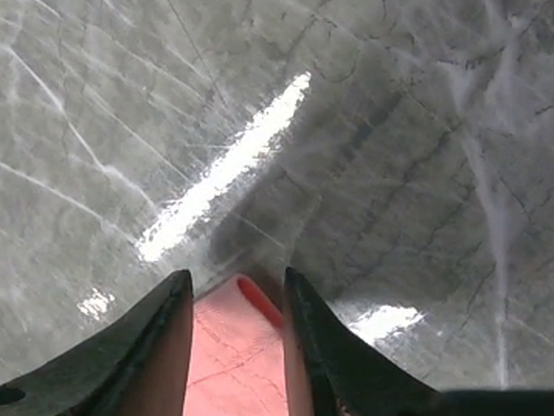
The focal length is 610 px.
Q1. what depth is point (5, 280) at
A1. 18.2 cm

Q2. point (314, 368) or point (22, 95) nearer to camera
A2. Point (314, 368)

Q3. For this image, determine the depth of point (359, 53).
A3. 12.3 cm

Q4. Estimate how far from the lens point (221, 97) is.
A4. 13.6 cm

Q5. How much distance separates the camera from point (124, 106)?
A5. 14.5 cm

